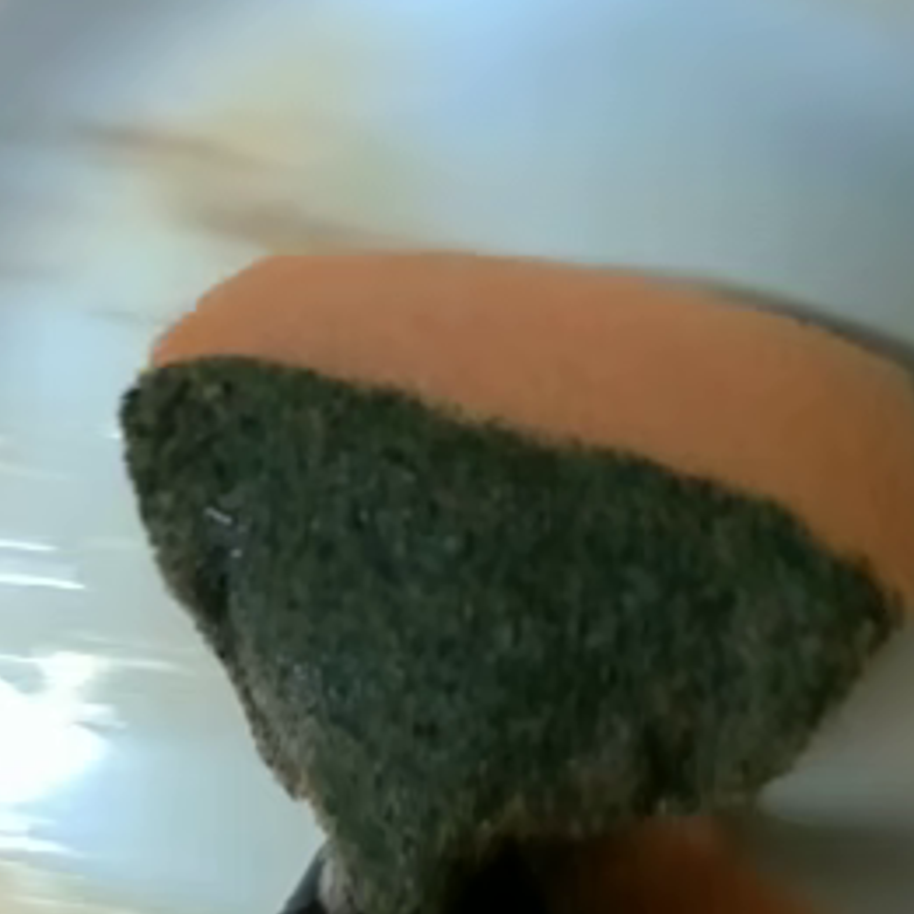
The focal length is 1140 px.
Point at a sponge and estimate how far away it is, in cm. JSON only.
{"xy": [548, 513], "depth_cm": 8.1}
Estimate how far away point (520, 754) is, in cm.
7.9
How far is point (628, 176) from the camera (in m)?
0.102
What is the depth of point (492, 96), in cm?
10.4
